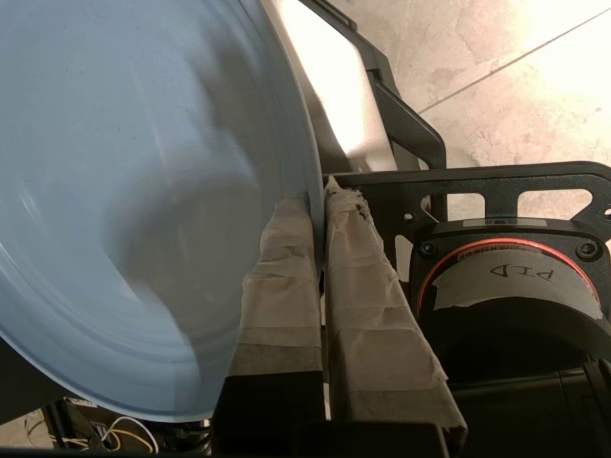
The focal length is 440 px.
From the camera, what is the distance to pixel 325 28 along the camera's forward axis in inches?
16.99

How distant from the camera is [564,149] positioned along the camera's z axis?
622 mm

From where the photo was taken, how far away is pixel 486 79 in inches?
24.31

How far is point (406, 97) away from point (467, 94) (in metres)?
0.085

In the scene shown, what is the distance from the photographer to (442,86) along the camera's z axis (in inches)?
25.17

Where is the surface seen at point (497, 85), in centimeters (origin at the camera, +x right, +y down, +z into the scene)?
(26.7, -20.0, 61.6)

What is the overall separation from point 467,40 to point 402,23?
9.2 centimetres

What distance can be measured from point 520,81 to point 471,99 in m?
0.064

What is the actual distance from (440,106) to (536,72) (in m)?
0.128

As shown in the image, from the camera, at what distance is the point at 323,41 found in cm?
43.4

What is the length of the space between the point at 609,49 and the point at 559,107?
0.085m

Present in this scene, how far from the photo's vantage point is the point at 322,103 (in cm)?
44.7

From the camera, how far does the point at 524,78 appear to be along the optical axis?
0.603 meters

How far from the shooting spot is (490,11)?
58.3 cm

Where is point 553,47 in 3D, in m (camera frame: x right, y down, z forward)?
(0.322, -0.237, 0.579)

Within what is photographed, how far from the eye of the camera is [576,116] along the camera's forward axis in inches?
23.67

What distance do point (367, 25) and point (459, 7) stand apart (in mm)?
127

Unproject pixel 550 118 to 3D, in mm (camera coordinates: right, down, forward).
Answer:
(336, -152, 612)
